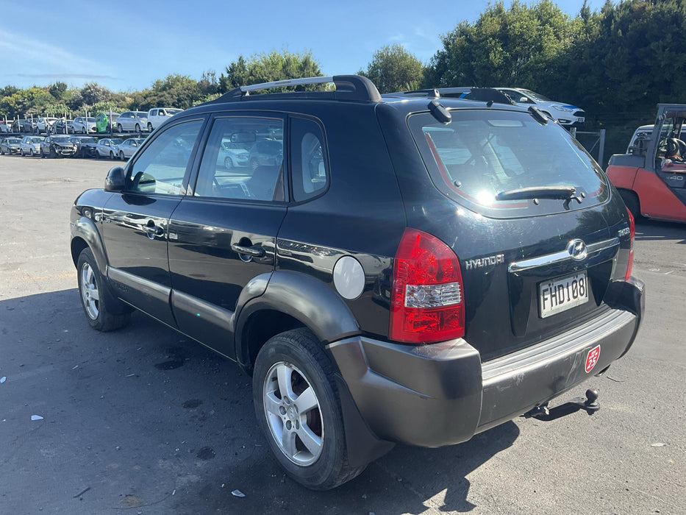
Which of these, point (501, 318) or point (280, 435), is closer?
point (501, 318)

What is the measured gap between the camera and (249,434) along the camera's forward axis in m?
3.27

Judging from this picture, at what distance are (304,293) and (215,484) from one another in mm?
1142

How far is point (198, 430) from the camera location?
333cm

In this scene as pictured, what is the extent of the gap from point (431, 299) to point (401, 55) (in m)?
42.7

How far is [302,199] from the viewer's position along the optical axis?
274cm

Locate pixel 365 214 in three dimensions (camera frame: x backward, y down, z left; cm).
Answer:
(-240, -19, -10)

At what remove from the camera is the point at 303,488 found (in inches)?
109

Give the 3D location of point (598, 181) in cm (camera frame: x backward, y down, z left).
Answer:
(-316, -44, -148)

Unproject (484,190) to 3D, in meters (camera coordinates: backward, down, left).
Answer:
(-2.50, -0.30, -0.65)

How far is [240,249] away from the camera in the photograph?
2.94m

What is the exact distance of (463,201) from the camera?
2.39m

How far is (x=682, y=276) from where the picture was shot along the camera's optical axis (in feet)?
21.4

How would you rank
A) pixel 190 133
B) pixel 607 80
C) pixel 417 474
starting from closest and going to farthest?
pixel 417 474 < pixel 190 133 < pixel 607 80

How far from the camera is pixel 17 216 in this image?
1162 cm

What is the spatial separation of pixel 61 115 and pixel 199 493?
86.7m

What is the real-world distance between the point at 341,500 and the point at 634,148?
923 centimetres

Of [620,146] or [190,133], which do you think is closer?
[190,133]

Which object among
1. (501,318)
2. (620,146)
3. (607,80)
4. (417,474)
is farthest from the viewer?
(607,80)

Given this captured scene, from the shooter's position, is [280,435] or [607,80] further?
[607,80]

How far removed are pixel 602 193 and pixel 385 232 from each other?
4.90 feet

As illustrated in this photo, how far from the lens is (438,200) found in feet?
7.66

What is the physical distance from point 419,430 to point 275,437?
0.96 metres
